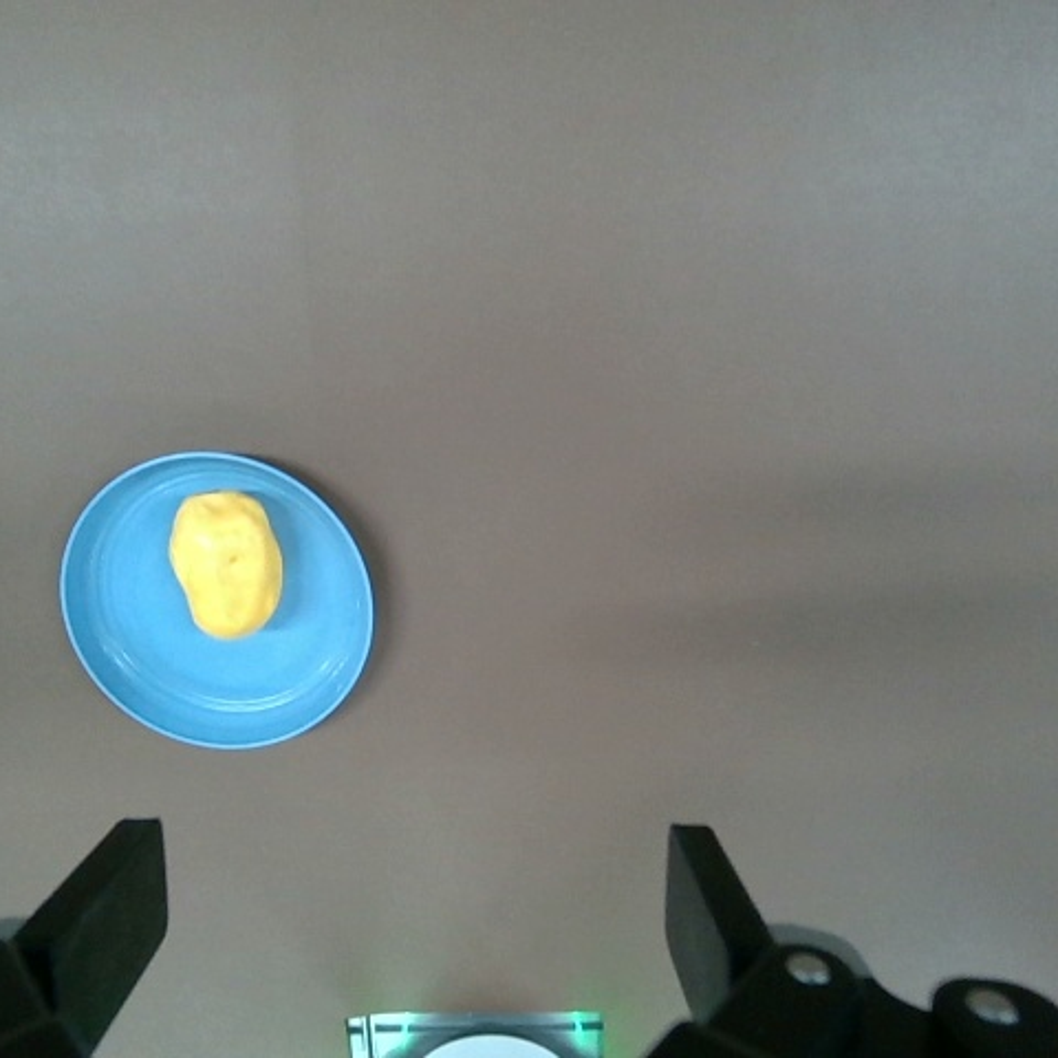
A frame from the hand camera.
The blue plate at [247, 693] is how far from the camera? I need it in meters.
Looks like 0.570m.
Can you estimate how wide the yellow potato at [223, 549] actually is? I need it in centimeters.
Roughly 6.0cm.
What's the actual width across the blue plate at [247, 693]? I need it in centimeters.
It measures about 19.8cm.
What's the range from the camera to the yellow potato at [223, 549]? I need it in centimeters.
About 49.5cm from the camera.
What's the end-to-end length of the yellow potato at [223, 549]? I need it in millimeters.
Maybe 86mm.
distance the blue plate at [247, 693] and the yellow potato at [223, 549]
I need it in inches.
Straight line: 4.9in.
